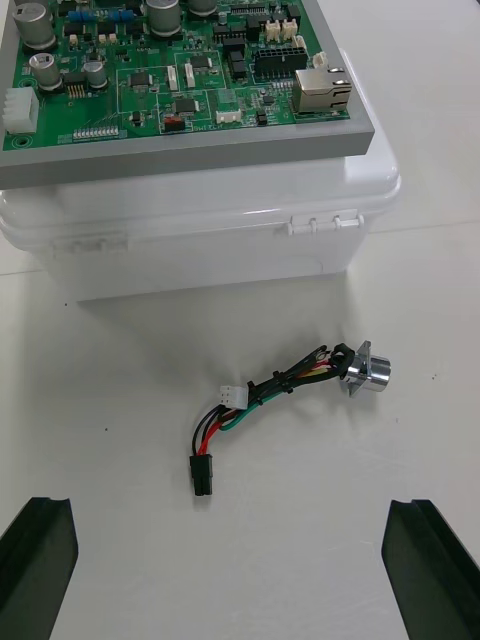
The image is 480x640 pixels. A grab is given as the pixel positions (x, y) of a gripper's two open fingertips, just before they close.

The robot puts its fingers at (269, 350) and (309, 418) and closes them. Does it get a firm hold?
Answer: Yes

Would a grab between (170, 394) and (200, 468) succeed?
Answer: No

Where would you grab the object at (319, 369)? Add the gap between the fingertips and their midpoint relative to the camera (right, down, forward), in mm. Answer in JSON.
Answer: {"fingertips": [[254, 364], [284, 414]], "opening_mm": 43, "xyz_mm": [26, 50, 294]}

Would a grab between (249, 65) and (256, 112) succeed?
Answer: No

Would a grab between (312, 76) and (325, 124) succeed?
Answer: Yes

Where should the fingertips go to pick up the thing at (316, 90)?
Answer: [[269, 94], [362, 88]]

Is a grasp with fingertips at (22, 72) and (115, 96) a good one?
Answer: Yes

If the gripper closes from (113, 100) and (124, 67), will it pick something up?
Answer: No

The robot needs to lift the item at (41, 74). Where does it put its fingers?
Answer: [[69, 99], [74, 61]]

